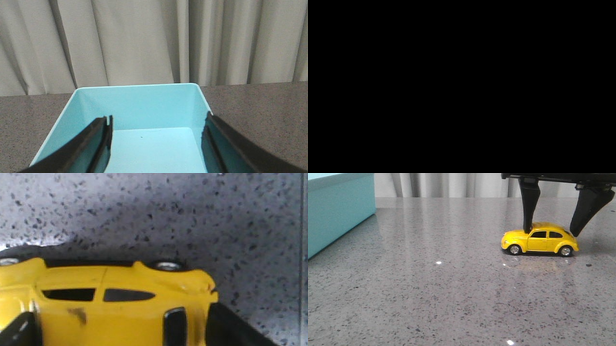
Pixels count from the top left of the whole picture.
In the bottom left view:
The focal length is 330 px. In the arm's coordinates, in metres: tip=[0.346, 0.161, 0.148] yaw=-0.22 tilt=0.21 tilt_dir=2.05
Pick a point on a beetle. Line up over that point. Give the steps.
Beetle: pixel (108, 341)
Spot straight below the gripper: (127, 333)
Error right in the image ≈ -0.005 m
Error up in the image ≈ 0.001 m
Image right, in the arm's axes = (cos(yaw), sin(yaw)) = (cos(-0.22), sin(-0.22)) = (0.976, -0.218)
Image up, in the arm's axes = (-sin(yaw), cos(yaw)) = (0.218, 0.976)
Move = error right × image right + error up × image up = -0.005 × (0.976, -0.218) + 0.001 × (0.218, 0.976) = (-0.005, 0.002) m
Target = tip + move = (0.346, 0.161) + (-0.005, 0.002) = (0.341, 0.163) m
Length of the move = √((-0.005)² + 0.002²) = 0.005 m
Lined up before the move (within 0.02 m)? 0.005 < 0.02, so yes
